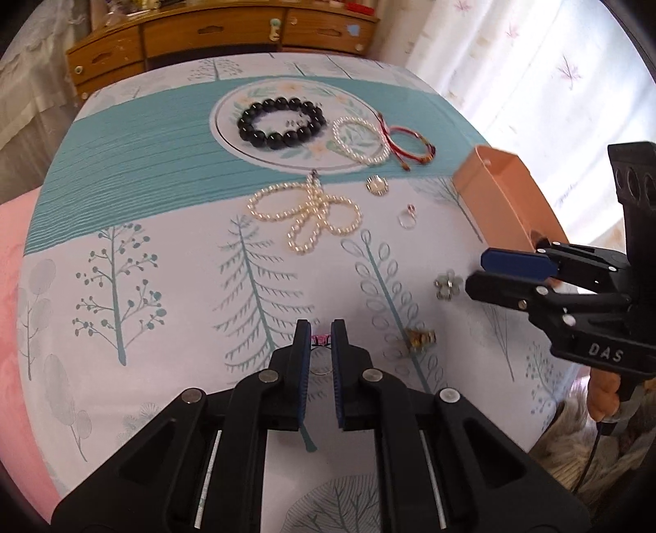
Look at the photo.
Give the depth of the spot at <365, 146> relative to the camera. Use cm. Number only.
24.3
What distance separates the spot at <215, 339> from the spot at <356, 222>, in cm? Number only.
12.9
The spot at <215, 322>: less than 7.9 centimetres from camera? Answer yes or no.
no
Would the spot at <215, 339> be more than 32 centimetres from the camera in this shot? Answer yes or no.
no
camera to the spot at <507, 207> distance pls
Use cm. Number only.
18.6
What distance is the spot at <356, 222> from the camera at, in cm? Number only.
18.9
